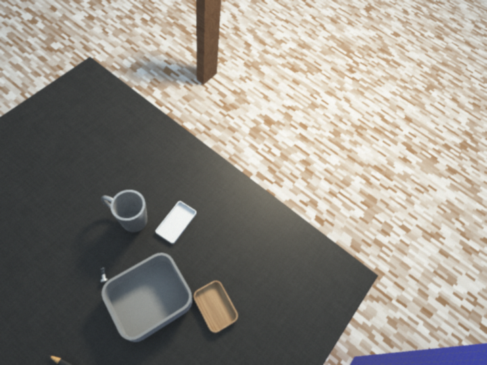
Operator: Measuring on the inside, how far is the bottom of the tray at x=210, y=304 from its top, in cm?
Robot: Around 1.2 centimeters.
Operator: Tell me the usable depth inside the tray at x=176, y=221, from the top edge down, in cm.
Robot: Around 0.8 centimeters.
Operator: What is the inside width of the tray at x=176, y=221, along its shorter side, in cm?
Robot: Around 5.0 centimeters.
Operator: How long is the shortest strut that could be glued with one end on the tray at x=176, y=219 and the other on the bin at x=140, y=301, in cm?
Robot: Around 4.0 centimeters.
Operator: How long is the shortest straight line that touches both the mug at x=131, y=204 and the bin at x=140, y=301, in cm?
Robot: Around 8.1 centimeters.
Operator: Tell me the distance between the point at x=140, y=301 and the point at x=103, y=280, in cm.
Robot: Around 9.2 centimeters.
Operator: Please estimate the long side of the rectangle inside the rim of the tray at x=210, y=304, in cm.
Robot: Around 9.3 centimeters.
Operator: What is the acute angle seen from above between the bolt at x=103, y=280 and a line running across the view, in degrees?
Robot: Around 74°.
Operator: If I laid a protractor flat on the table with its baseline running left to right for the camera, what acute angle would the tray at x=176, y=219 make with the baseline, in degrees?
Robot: Around 58°.
